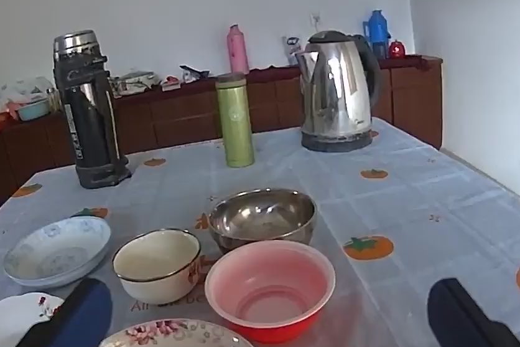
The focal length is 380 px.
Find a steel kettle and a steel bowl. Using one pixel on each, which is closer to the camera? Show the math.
Steel kettle: at (339, 65), depth ≈ 76.1 cm
Steel bowl: at (263, 214), depth ≈ 48.1 cm
Comparison: 48.1 < 76.1
Closer to the camera: steel bowl
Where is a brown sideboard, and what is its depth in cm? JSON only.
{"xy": [152, 119], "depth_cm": 242.7}
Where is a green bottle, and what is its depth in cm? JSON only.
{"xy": [232, 88], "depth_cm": 72.6}
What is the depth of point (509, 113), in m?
1.836
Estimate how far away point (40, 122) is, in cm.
232.1
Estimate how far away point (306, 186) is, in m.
0.647
